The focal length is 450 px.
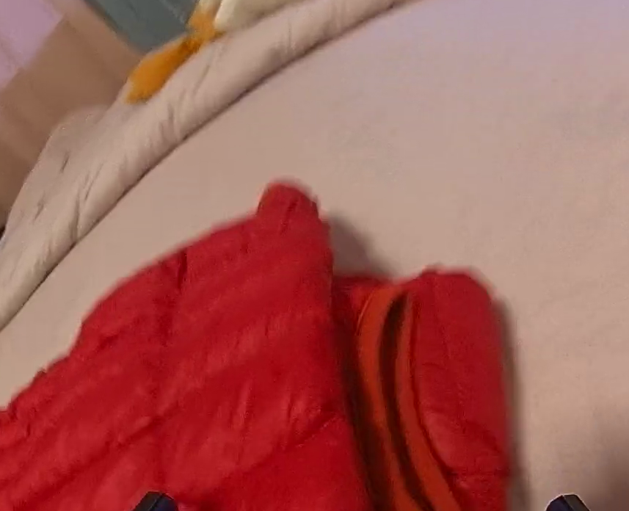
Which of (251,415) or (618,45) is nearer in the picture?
(251,415)

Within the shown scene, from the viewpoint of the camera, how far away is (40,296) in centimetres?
74.3

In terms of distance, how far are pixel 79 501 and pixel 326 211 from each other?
231 mm

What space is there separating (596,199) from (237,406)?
184 millimetres

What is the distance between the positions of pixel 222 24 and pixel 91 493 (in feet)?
2.557

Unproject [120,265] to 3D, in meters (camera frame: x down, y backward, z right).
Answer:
(0.001, -0.516, -0.233)

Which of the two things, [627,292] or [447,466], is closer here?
[447,466]

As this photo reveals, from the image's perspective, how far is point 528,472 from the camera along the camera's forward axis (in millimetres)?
129

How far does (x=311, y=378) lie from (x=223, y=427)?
3.0 cm

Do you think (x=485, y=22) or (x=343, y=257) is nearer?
(x=343, y=257)

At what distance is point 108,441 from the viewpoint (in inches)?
5.72

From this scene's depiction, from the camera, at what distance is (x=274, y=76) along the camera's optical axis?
0.628 metres

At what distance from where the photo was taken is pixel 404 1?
563mm

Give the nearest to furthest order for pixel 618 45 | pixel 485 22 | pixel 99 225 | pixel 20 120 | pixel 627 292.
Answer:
pixel 627 292
pixel 618 45
pixel 485 22
pixel 99 225
pixel 20 120

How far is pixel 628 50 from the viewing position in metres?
0.251

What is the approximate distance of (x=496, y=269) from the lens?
19.6 centimetres

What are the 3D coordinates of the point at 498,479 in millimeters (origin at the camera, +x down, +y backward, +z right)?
(65, -114, 55)

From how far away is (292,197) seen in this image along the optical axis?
234 millimetres

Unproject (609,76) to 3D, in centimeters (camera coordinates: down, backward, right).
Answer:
(-13.4, -24.3, 18.7)

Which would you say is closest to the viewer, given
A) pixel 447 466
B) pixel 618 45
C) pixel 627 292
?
pixel 447 466

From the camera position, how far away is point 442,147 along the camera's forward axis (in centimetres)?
28.3

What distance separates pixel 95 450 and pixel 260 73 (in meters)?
0.590

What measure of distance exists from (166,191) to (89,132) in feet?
2.850
